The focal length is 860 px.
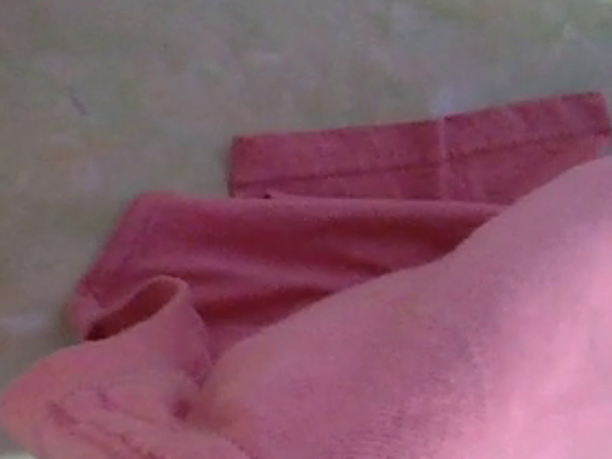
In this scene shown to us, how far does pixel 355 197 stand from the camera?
1.222ft

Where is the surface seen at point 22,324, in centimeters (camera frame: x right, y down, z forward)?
(-10.5, 3.5, 30.9)

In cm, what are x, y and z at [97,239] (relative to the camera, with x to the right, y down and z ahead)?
(-8.1, 0.4, 32.5)

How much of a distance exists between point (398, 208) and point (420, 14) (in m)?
0.10

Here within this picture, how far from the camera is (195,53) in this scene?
35.0cm

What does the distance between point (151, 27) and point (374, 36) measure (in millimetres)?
105

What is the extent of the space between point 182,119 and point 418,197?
4.37 inches

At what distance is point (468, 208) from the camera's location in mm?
369

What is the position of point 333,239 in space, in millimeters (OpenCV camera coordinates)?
(10, 4, 348)

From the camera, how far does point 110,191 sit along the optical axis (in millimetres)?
329

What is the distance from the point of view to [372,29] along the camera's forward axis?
1.285ft

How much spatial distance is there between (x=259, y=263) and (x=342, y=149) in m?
0.07

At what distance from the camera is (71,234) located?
320mm

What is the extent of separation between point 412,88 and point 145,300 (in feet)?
0.54

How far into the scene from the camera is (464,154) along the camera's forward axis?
1.314 feet

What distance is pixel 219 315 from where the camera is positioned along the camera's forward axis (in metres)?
0.33

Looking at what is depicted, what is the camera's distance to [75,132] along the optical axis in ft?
1.06
